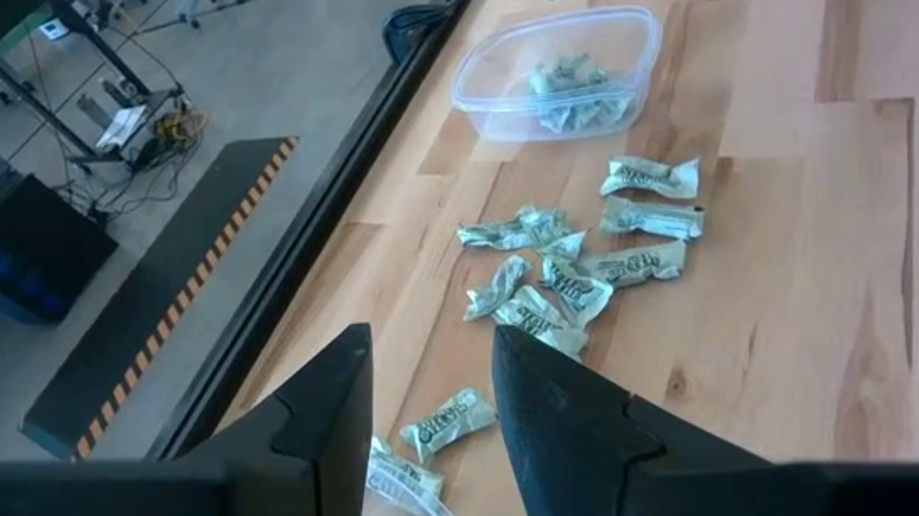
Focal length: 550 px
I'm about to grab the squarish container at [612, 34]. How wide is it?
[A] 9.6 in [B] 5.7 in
[B] 5.7 in
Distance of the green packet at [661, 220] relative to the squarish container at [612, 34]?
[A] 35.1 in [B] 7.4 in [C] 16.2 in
[B] 7.4 in
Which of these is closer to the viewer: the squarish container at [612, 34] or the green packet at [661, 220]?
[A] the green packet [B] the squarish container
[A] the green packet
